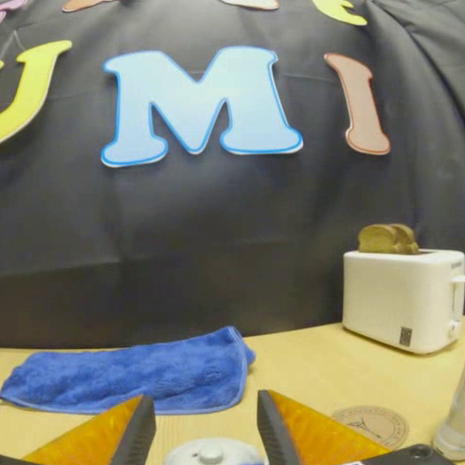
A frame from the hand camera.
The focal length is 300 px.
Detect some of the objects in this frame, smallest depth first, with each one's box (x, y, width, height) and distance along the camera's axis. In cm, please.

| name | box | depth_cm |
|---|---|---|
| round coaster | [332, 406, 77, 44] | 20.6 |
| blue letter M | [101, 46, 201, 121] | 49.8 |

